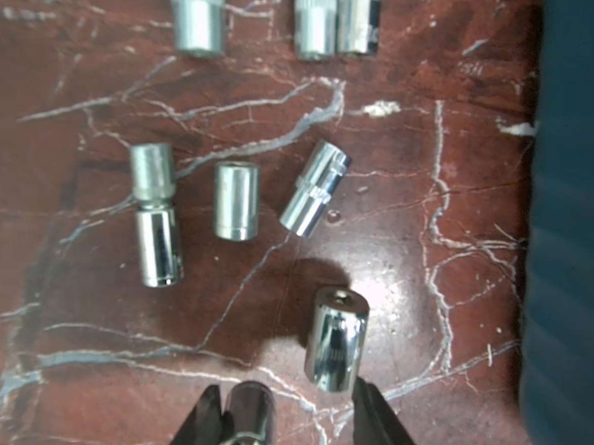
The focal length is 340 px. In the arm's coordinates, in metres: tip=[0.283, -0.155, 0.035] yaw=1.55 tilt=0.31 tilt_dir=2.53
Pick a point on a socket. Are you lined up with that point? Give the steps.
Socket: pixel (246, 438)
Spot straight below the gripper: (279, 350)
Offset right in the image: about -0.013 m
Offset up in the image: about -0.003 m
Image right, in the arm's axes = (cos(yaw), sin(yaw)) = (cos(1.55), sin(1.55)) = (0.021, 1.000)
Image up, in the arm's axes = (-sin(yaw), cos(yaw)) = (-1.000, 0.021)
Move = offset right * image right + offset up * image up = -0.013 * (0.021, 1.000) + (-0.003) * (-1.000, 0.021) = (0.003, -0.013) m
New position = tip + move = (0.283, -0.155) + (0.003, -0.013) = (0.286, -0.168) m
Length of the move = sqrt(0.003^2 + (-0.013)^2) = 0.013 m
Lined up (within 0.02 m)? 0.013 < 0.02, so yes
